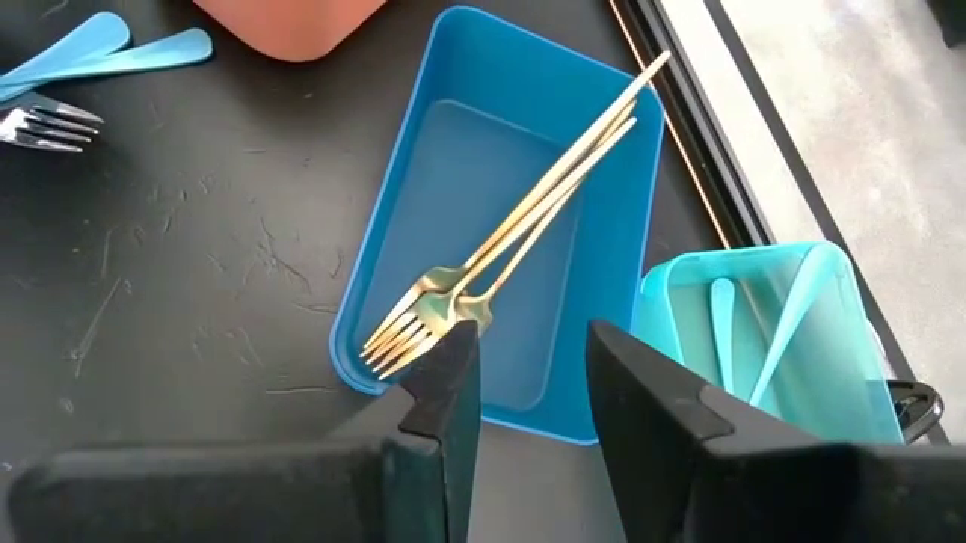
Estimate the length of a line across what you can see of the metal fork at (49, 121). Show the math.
Physical span ≈ 2.6 cm
Endpoints: (43, 149), (54, 99)
Span in pixels = √((54 − 43)² + (149 − 99)²) = 51 px
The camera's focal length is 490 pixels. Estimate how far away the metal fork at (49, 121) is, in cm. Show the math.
Depth = focal length × physical span / span in pixels = 490 × 2.6 / 51 = 25.0 cm
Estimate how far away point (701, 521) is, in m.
0.061
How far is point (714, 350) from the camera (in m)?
0.311
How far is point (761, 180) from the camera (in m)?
1.503
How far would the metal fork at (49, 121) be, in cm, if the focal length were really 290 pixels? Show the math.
Depth = focal length × physical span / span in pixels = 290 × 2.6 / 51 = 14.8 cm
